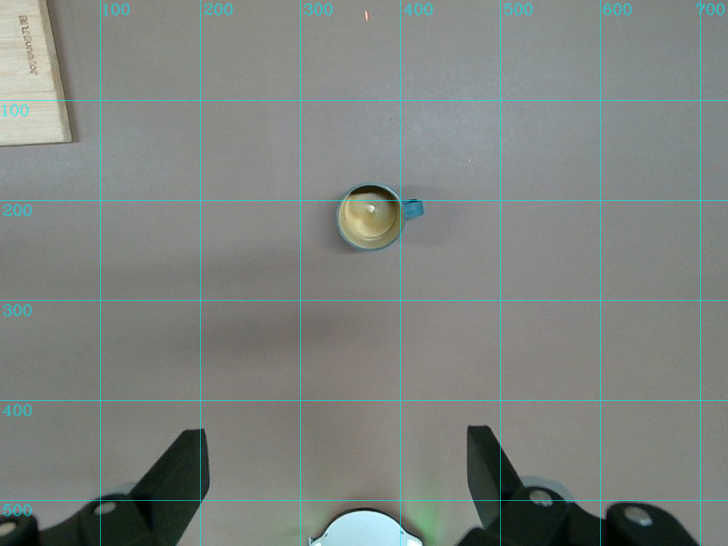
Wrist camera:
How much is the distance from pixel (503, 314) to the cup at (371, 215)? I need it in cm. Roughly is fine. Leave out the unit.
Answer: 24
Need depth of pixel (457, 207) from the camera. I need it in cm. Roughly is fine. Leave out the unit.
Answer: 61
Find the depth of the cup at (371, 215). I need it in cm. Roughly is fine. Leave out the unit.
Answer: 61
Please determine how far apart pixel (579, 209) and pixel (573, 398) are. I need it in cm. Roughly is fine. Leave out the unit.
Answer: 29
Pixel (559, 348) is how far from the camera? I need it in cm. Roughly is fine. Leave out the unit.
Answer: 65
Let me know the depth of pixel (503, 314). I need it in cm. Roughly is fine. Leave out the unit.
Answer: 64
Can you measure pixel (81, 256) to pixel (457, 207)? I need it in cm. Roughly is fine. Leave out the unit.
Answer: 55
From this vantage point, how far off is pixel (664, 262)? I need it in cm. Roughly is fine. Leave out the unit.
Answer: 62
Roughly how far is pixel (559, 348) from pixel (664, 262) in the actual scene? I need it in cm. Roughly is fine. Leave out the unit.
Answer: 19
